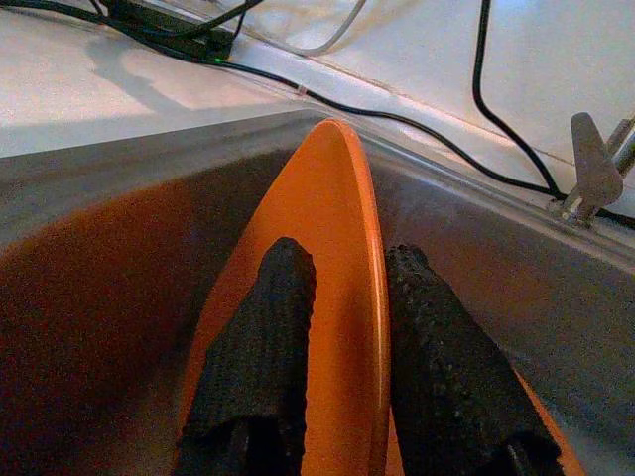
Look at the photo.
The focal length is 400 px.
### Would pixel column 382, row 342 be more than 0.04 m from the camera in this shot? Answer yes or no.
Yes

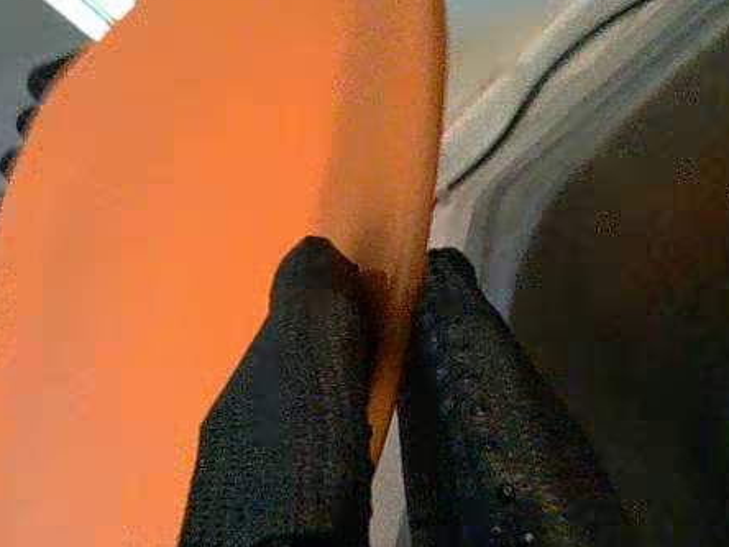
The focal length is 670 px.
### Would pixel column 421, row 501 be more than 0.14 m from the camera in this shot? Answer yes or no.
No

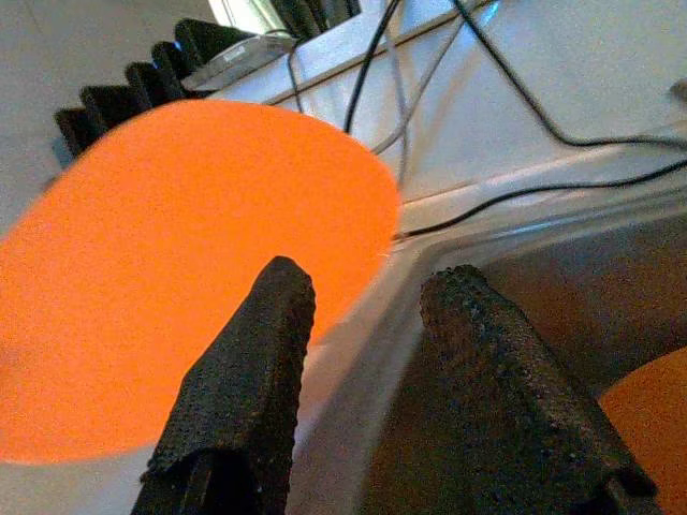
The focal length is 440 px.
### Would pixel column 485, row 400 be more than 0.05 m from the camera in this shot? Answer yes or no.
Yes

